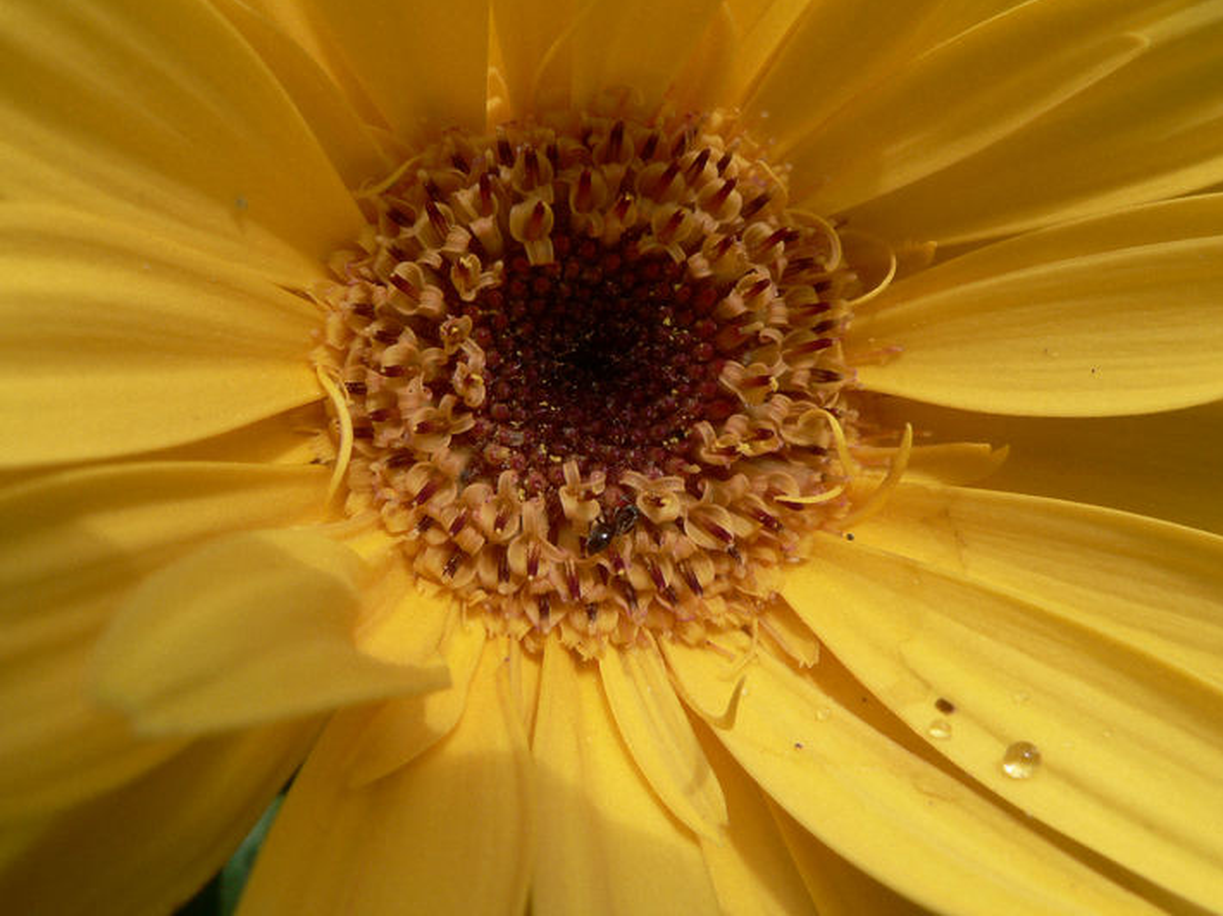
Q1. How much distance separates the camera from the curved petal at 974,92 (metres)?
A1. 0.073 metres.

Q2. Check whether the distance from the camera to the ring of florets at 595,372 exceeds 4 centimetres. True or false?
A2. True.

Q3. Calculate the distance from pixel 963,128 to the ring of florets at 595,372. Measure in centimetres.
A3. 2.2 centimetres.

